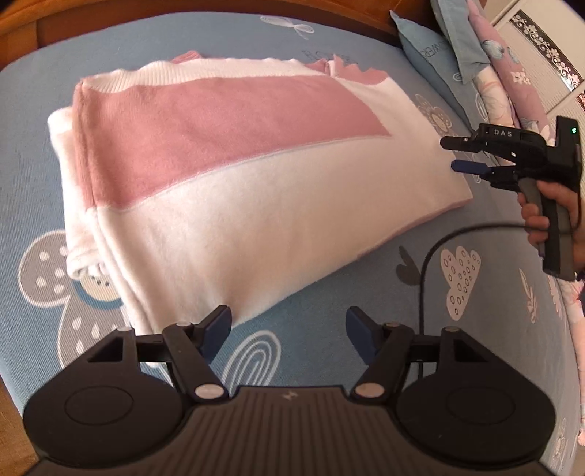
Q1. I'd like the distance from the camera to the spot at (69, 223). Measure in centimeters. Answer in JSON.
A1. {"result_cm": 13.4}

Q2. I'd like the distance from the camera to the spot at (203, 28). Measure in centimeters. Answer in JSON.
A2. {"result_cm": 28.2}

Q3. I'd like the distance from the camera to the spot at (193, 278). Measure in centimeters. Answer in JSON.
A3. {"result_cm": 15.8}

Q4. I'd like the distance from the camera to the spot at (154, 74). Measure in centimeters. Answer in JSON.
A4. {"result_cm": 19.6}

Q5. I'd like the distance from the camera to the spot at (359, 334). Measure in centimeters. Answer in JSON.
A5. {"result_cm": 11.5}

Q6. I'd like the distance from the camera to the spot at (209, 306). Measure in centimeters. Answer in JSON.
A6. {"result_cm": 15.7}

